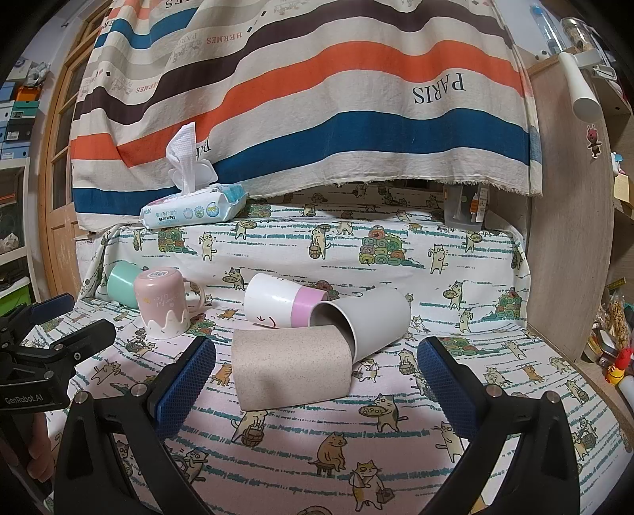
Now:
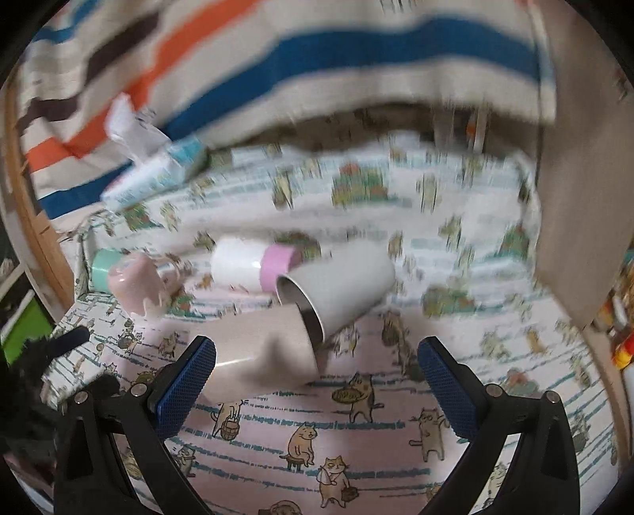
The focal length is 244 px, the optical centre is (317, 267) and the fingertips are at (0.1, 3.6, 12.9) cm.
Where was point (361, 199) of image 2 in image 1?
[383, 258]
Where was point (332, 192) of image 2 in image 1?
[360, 249]
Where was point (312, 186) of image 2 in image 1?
[343, 242]
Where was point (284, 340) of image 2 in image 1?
[320, 354]
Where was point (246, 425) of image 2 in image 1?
[271, 433]
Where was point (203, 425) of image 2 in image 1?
[221, 430]
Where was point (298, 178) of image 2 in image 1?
[333, 234]
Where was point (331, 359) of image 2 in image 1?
[355, 383]
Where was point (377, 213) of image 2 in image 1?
[395, 272]
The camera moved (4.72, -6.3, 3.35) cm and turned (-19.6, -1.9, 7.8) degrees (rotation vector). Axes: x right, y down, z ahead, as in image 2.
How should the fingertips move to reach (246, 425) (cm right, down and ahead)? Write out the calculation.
Same point in image 1: (271, 433)
Lens distortion: significant, but it mostly cancels in the depth
With the camera's turn undone = (271, 433) rotated by (19.6, 1.9, -7.8) degrees = (300, 334)
Shift in y = 334 − 425 = -91 px
Pixels from centre = 334 − 267 = 67 px
Depth = (focal length × move down − pixels from centre × move ahead) / shift = (244 × (-6.3) − 67 × 3.35) / (-91) = (-1537.2 − 224.45) / (-91) = -1761.65 / (-91) = 19.4 cm
Right of the camera ≈ -6.8 cm
Down from the camera ≈ 15.4 cm
From the fingertips = (right, down, depth) − fingertips = (-6.8, 15.4, 19.4) − (0.1, 3.6, 12.9) = (-6.9, 11.8, 6.5) cm
Between the fingers? no
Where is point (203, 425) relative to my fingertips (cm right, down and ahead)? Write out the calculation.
Same point in image 1: (221, 430)
Lens distortion: too large to triangulate
Depth ≈ 18.2 cm
Right of the camera ≈ -11.1 cm
Down from the camera ≈ 15.4 cm
From the fingertips = (right, down, depth) − fingertips = (-11.1, 15.4, 18.2) − (0.1, 3.6, 12.9) = (-11.2, 11.8, 5.3) cm
Between the fingers? no
